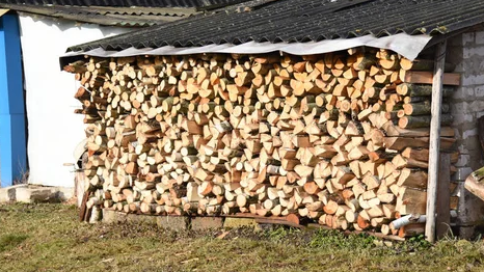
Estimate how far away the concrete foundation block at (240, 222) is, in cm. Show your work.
Edge pixels: (223, 222), (256, 223)
Real size ≈ 33.2 cm
Size in the image = √((256 - 223)² + (223 - 222)²) = 33 px
Focal length ≈ 990 px
Depth = focal length × real size / size in the image = 990 × 33.2 / 33 = 996.0 cm
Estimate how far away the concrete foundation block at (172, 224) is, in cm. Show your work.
Edge pixels: (156, 222), (188, 224)
Real size ≈ 35.3 cm
Size in the image = √((188 - 156)² + (224 - 222)²) = 32 px
Depth = focal length × real size / size in the image = 990 × 35.3 / 32 = 1092.1 cm
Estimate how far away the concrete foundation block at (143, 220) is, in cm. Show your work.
Edge pixels: (126, 217), (156, 221)
Real size ≈ 34.4 cm
Size in the image = √((156 - 126)² + (221 - 217)²) = 30 px
Depth = focal length × real size / size in the image = 990 × 34.4 / 30 = 1135.2 cm
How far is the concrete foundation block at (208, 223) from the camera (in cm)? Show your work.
Edge pixels: (190, 223), (223, 223)
Real size ≈ 34.8 cm
Size in the image = 223 - 190 = 33 px
Depth = focal length × real size / size in the image = 990 × 34.8 / 33 = 1044.0 cm
